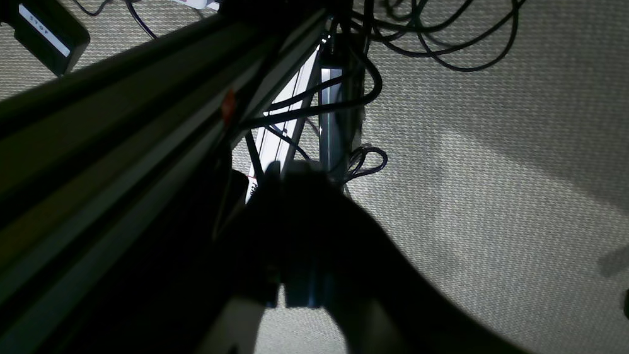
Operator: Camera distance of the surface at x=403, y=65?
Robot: It's roughly 53.9 cm from the lens.
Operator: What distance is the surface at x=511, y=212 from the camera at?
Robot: Estimated at 65.0 cm.
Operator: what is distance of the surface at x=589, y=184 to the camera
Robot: Its depth is about 59.4 cm.
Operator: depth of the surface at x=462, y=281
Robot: That's 77.0 cm.
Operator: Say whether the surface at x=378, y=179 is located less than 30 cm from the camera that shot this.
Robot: no
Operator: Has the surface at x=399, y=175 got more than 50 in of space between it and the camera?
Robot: no
